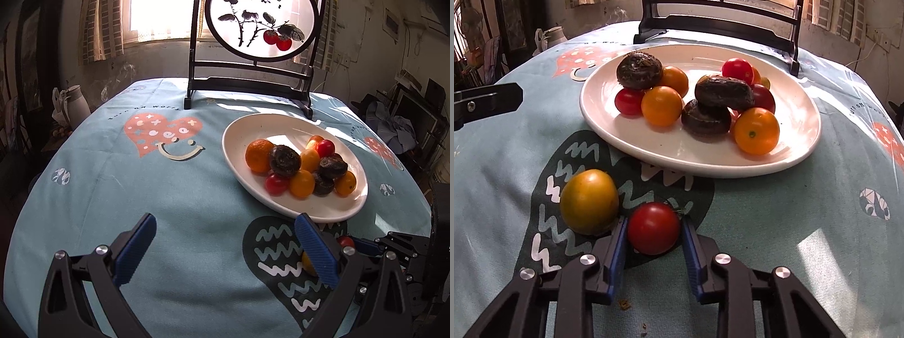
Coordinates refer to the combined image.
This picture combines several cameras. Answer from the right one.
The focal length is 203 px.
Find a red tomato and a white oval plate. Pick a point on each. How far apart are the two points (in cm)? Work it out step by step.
Red tomato: pixel (654, 229), depth ≈ 10.5 cm
White oval plate: pixel (796, 153), depth ≈ 12.1 cm
Gap in the image plane ≈ 11.2 cm
Depth gap = 12.1 - 10.5 = 1.6 cm
Total distance = √(gap in the image plane² + depth gap²) = √(11.2² + 1.6²) = 11.3 cm
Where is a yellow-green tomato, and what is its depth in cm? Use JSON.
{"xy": [590, 201], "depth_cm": 11.0}
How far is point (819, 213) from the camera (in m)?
0.114
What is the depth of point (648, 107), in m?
0.165
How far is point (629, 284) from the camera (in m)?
0.106
